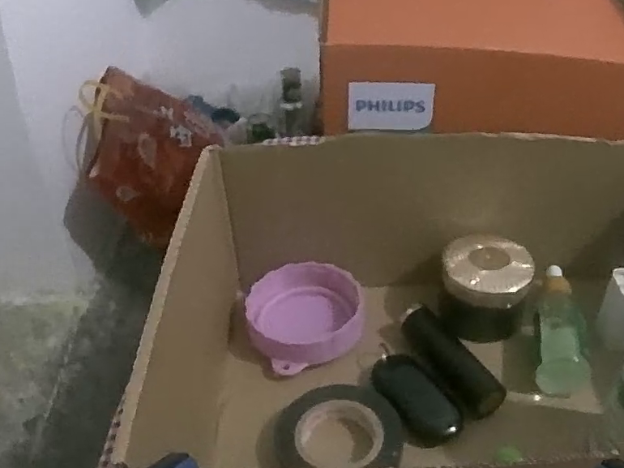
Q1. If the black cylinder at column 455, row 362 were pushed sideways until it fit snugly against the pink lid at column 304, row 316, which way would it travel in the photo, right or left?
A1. Left

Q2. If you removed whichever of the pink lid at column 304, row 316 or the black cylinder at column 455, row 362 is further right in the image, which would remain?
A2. The pink lid

